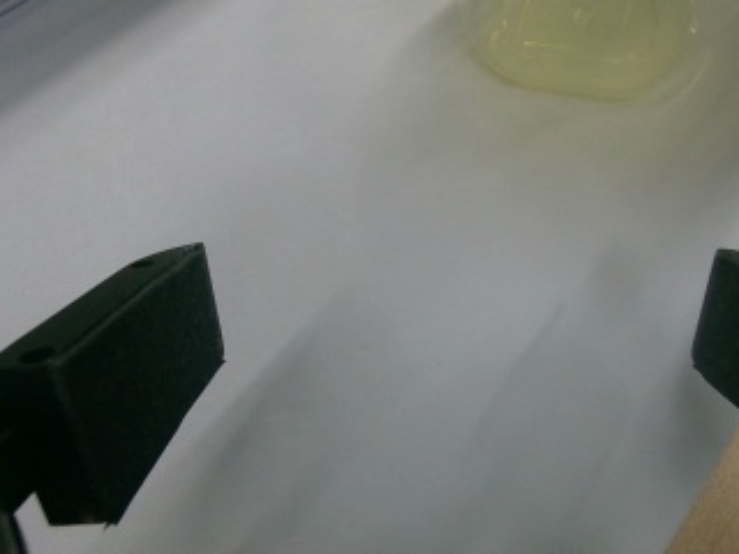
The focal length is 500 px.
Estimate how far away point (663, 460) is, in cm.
10.6
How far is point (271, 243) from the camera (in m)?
0.131
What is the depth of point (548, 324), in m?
0.119
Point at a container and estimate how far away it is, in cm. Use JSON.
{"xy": [585, 47], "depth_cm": 15.7}
